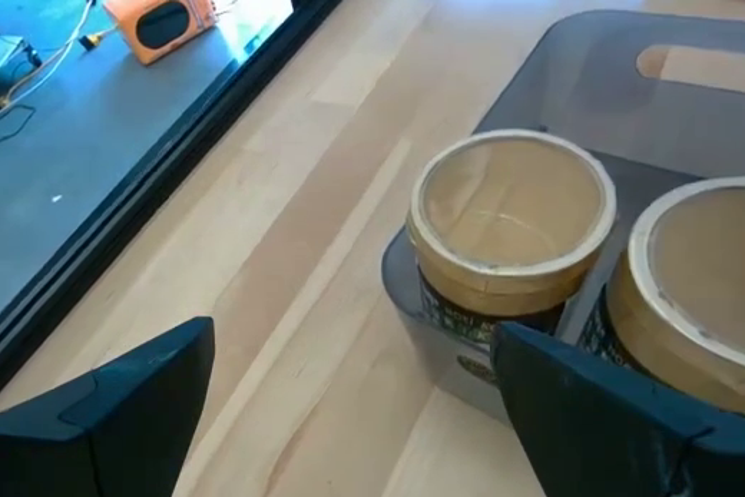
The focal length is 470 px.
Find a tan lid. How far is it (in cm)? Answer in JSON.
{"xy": [512, 215], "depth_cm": 14.3}
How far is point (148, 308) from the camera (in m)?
0.301
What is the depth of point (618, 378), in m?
0.074
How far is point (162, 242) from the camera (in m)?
0.333
